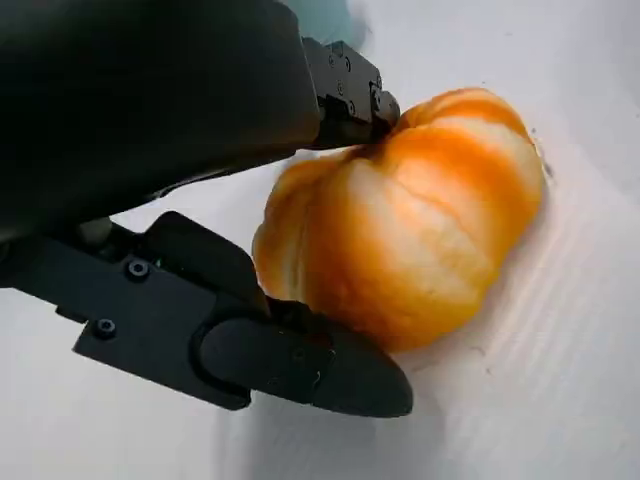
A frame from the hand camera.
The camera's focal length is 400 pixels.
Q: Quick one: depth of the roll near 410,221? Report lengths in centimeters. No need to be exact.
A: roughly 10 cm
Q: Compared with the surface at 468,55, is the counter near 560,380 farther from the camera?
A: nope
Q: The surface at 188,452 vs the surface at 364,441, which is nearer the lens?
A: the surface at 364,441
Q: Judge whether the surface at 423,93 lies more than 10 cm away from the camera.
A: yep
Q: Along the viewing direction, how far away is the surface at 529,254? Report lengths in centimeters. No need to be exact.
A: roughly 12 cm
